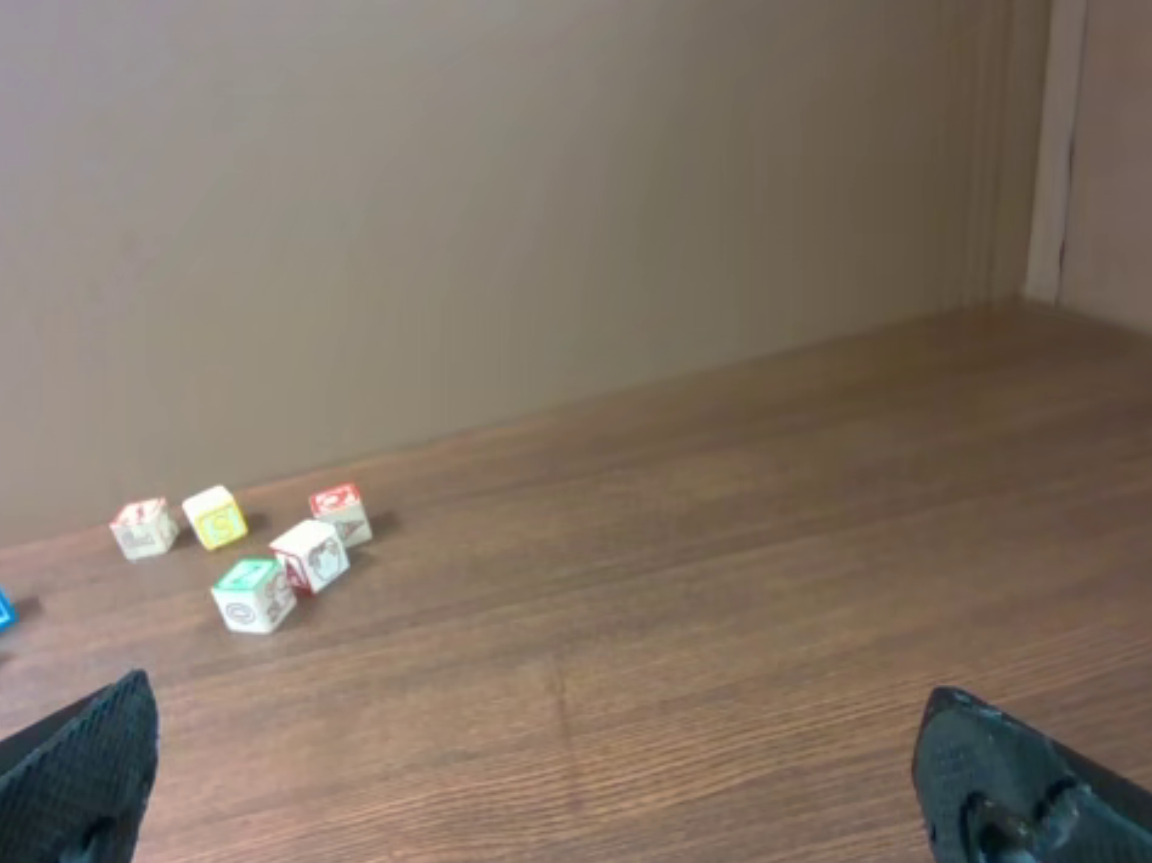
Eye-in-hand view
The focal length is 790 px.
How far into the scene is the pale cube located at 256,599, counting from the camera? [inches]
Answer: 17 in
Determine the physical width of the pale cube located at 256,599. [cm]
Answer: 4 cm
